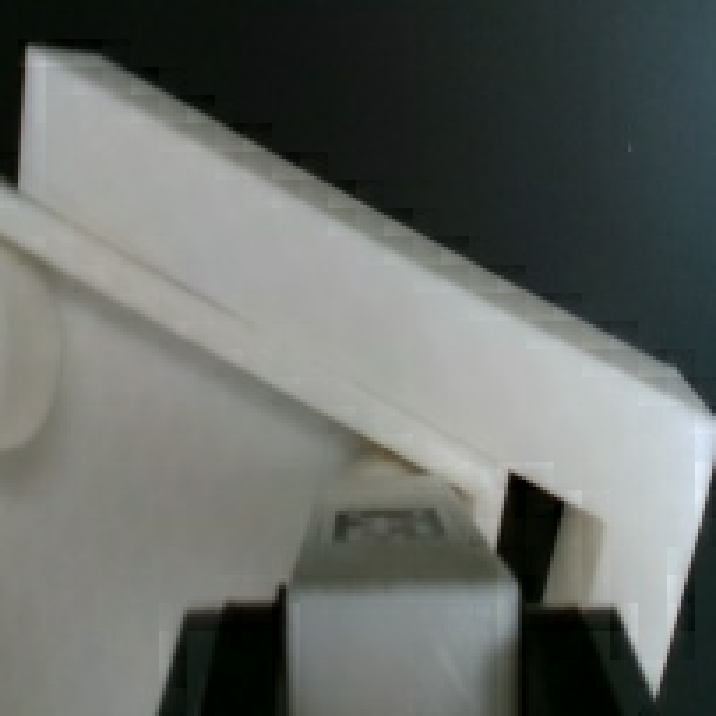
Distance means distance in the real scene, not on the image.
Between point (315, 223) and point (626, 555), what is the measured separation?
83mm

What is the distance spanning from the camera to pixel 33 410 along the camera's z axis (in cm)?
15.1

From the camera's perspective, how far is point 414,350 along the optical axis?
129 mm

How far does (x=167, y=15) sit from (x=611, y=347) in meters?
0.127

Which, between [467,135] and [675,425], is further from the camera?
[467,135]

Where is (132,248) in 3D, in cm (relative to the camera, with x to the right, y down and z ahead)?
(-5.4, -1.5, 13.5)

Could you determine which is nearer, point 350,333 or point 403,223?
point 350,333

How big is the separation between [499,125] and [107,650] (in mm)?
142

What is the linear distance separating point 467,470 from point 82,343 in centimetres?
10.7

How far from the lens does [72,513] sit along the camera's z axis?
16.5 centimetres

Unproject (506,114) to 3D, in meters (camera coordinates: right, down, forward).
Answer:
(0.039, -0.036, 0.145)

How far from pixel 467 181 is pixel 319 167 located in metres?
0.041

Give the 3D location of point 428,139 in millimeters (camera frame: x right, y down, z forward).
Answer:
(19, -33, 149)

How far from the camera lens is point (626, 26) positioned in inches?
5.47

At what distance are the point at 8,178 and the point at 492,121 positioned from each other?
0.139 m

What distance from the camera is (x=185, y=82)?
0.508 ft

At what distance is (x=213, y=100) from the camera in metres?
0.155

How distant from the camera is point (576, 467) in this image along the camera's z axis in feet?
0.418

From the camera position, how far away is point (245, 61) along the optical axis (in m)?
0.152

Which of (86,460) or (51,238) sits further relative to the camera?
(86,460)

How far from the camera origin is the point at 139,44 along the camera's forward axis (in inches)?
6.09
